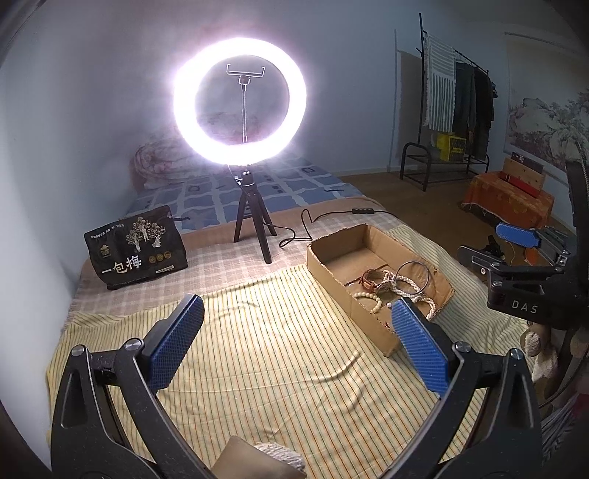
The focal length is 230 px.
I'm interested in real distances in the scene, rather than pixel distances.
For the log: distance between point (372, 304) and point (258, 132)?
Answer: About 39.4 cm
How much distance separates the camera from point (372, 67)?
Answer: About 155.1 cm
Find the distance between point (421, 64) and the camera.
Answer: About 164.3 cm
